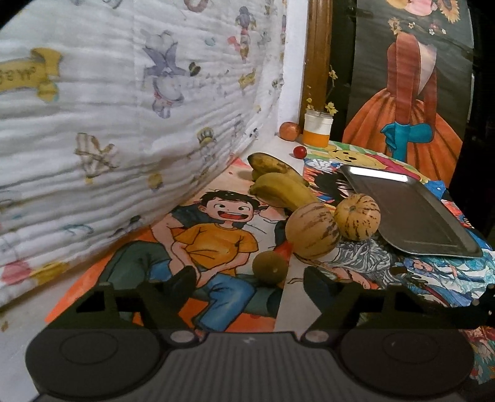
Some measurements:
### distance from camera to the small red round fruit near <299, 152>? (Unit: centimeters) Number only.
51.1

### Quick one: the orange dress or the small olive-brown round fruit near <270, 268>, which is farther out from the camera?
orange dress

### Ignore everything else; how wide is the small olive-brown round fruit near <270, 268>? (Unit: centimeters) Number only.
2.9

